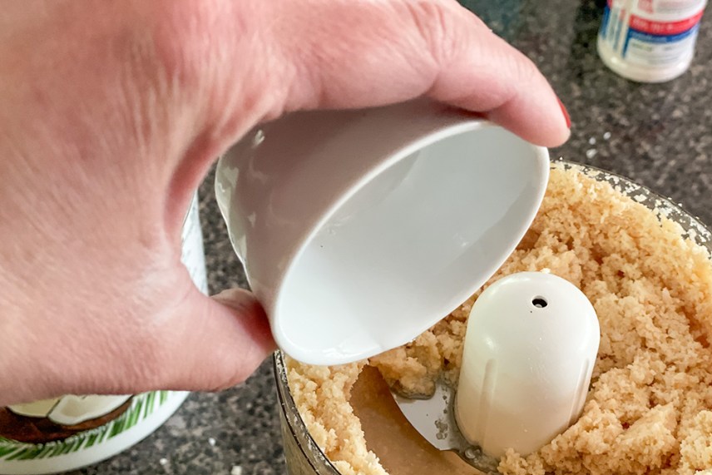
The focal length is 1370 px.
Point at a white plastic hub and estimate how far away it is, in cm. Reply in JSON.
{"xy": [526, 363], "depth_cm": 40.7}
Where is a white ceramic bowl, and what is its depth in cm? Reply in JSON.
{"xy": [374, 220], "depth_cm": 40.2}
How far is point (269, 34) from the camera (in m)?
0.308
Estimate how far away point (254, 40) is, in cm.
30.6
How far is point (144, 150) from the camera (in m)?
0.301
